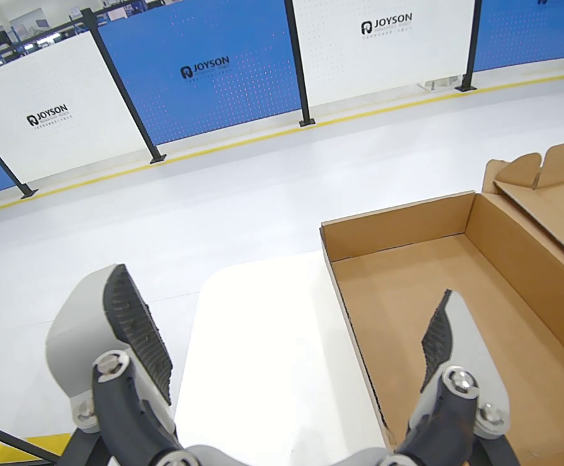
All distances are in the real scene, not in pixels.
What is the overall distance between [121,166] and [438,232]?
320.5 centimetres

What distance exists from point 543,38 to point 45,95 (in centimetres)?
441.0

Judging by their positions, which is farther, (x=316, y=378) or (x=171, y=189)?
(x=171, y=189)

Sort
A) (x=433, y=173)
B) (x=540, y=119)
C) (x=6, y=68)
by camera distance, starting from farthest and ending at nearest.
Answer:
1. (x=6, y=68)
2. (x=540, y=119)
3. (x=433, y=173)

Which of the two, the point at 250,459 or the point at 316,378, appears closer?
the point at 250,459

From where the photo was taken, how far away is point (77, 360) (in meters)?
0.074

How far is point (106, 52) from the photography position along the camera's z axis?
2.557 m

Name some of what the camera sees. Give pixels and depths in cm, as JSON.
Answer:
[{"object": "cardboard box", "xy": [522, 327], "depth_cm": 30.4}]

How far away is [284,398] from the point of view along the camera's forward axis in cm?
29.5

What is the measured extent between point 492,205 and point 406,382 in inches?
9.75

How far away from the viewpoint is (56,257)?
79.36 inches

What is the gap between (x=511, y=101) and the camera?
2559mm

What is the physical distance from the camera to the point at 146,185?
8.517 ft

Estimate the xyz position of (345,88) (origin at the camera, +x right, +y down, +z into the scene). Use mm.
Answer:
(577, -1313, 2929)

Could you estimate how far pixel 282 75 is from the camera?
2.828 metres

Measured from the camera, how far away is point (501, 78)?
302.1cm

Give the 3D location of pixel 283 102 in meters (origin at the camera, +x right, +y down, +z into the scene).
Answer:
(0.012, -1.194, 2.965)

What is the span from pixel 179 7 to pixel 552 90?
10.383ft
